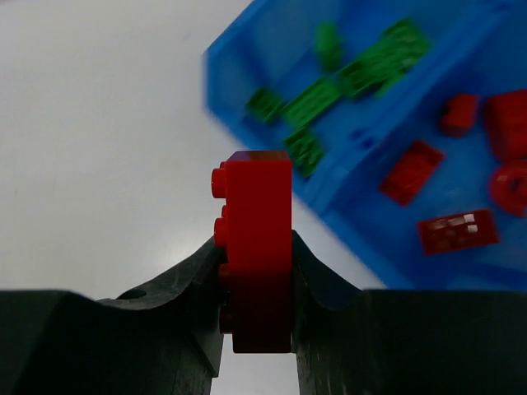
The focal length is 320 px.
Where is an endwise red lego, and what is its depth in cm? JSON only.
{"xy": [257, 205], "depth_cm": 9.7}
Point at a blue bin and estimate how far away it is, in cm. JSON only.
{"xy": [247, 49], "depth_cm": 30.7}
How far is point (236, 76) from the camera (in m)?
0.323
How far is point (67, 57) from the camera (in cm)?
45.9
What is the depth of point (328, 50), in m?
0.336
